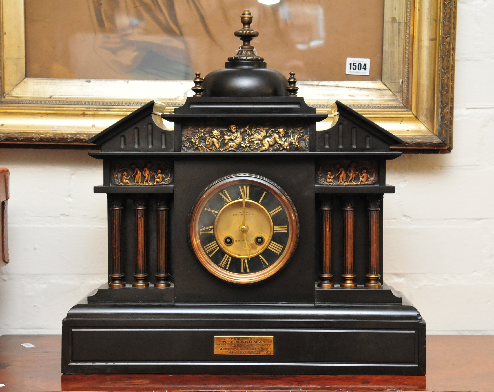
### Please report the distance between the lens and the clock dial at [243, 229]. Use millimetres. A rough figure will do.
Somewhere near 1061 millimeters.

### Estimate depth: the cherub figure in relief at [273, 139]. Use millimetres. A rough figure will do.
About 1065 millimeters from the camera.

### distance camera the gilt brass bezel at [243, 181]
Use millimetres. A rough figure will do.
It's 1064 millimeters away.

### The spot at [34, 0]: more than 2000 millimeters from the lens or not? Reply YES or NO.
NO

### What is the depth value of the brass center disc on dial at [239, 229]? Use millimetres. A rough figure will do.
Looks like 1066 millimeters.

### depth from camera for the spot at [152, 20]
Use millimetres. A rough figure will do.
1290 millimeters from the camera.

